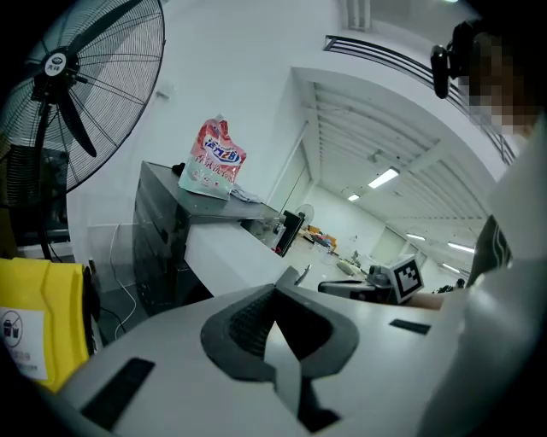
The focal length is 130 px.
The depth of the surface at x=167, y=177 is 333 mm.
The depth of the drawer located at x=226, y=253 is 232 mm.
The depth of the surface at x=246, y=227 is 398 mm.
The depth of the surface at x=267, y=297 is 95 mm.
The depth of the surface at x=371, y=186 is 2622 mm.
